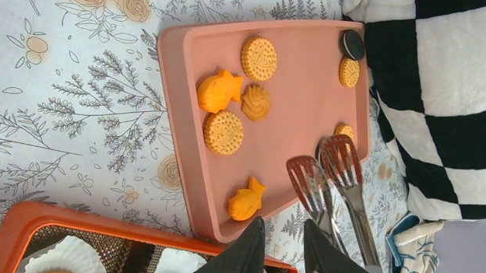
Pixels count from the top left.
Which way should the camera turn, left or right, for the orange box at <34, 218> to leave the frame before whatever is at the centre of the current view does?
Right.

In photo terms, if a rope tied to the orange box at <34, 218> is pulled rightwards, does the orange box at <34, 218> move away from the centre or toward the centre?
Toward the centre.

